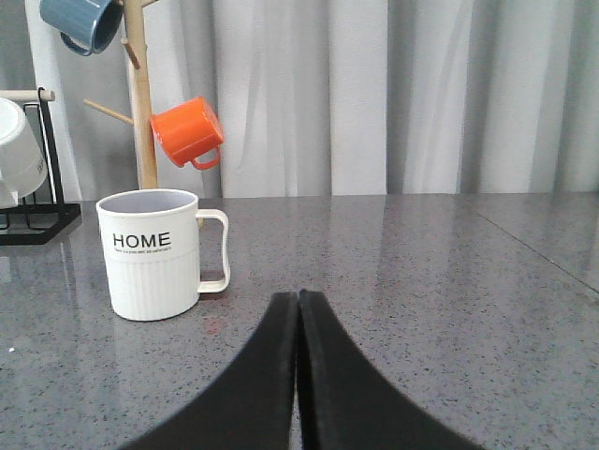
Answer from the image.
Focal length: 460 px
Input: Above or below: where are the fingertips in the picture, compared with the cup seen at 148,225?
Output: The fingertips appear below the cup seen at 148,225 in the picture.
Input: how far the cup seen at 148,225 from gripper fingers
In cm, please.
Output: That's about 27.6 centimeters.
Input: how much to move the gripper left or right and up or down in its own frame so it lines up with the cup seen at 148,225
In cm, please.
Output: The gripper should go 12.1 centimeters left and 6.5 centimeters down.
